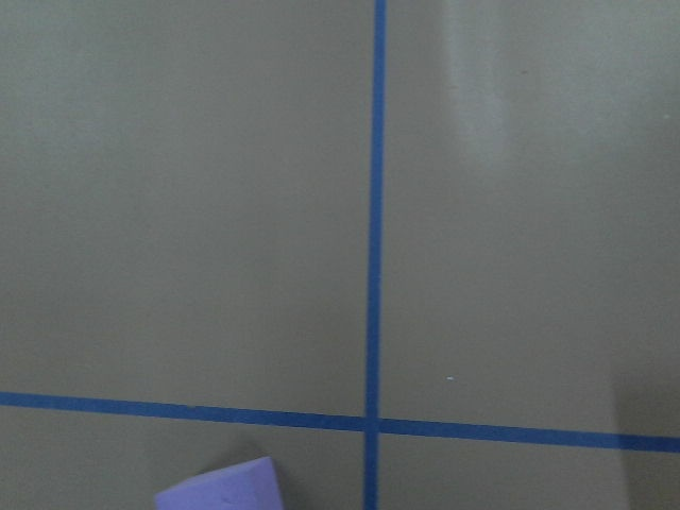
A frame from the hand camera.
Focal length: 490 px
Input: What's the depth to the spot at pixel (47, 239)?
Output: 40.4 centimeters
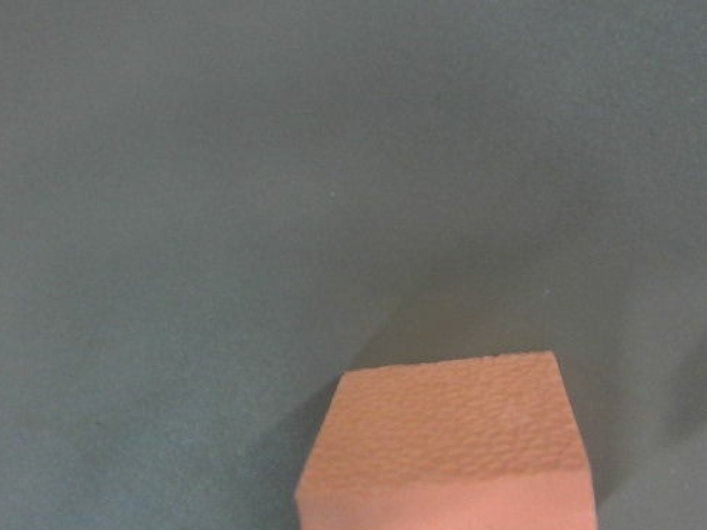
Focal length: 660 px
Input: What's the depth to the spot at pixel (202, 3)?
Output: 17.4 centimeters
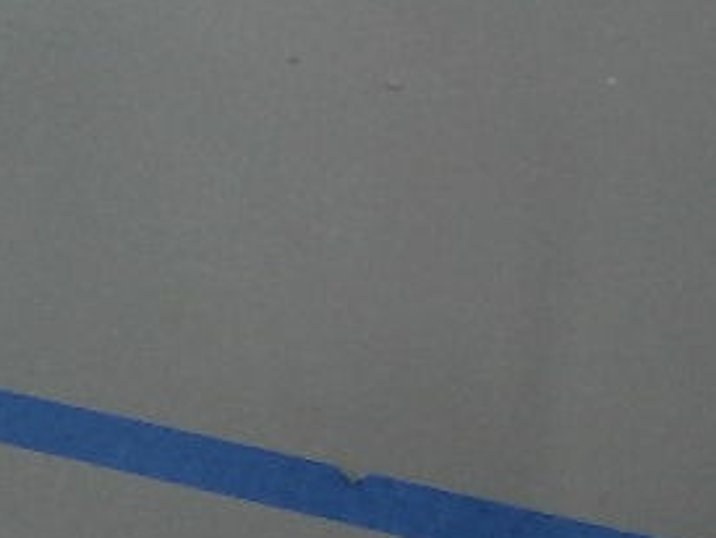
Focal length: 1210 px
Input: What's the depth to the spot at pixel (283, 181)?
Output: 24.1 centimeters
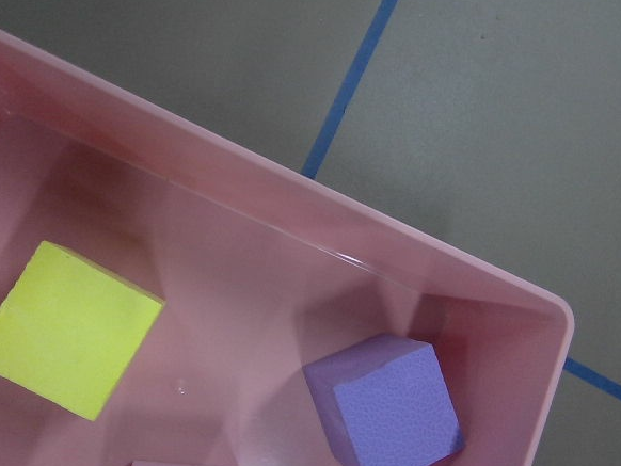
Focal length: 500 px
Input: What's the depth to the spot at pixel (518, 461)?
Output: 24.2 centimeters
